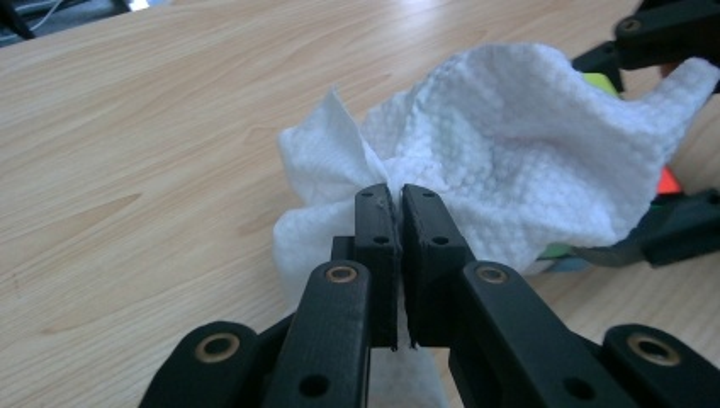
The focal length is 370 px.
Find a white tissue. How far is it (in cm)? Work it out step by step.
Position in the image: (539, 153)
Endpoints: (294, 188), (684, 130)
Size in the image = sqrt((684 - 294)**2 + (188 - 130)**2) = 394 px
Real size ~ 11.9 cm
Distance from the camera = focal length * real size / size in the image = 370 * 11.9 / 394 = 11.2 cm
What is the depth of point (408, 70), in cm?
26.4
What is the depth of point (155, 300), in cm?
16.7
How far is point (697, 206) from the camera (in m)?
0.101
